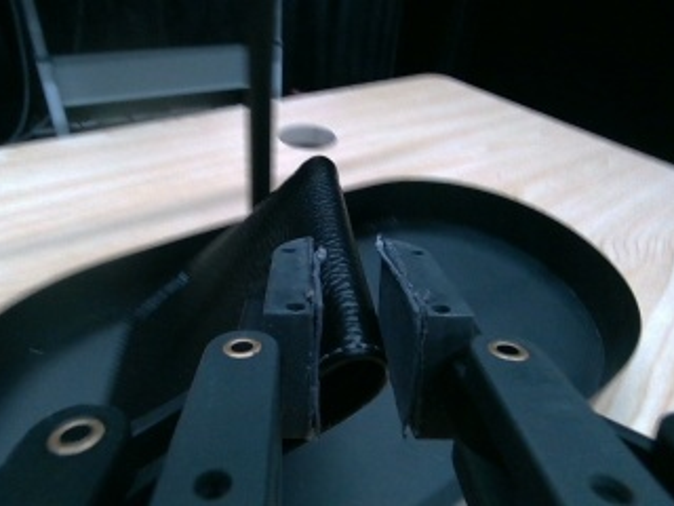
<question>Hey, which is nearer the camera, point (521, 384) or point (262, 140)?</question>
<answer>point (521, 384)</answer>
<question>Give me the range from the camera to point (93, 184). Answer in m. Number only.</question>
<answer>0.300</answer>
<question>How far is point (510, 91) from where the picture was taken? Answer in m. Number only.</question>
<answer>1.257</answer>
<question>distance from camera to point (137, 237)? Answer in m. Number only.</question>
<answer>0.262</answer>
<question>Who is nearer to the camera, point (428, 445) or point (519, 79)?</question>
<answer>point (428, 445)</answer>
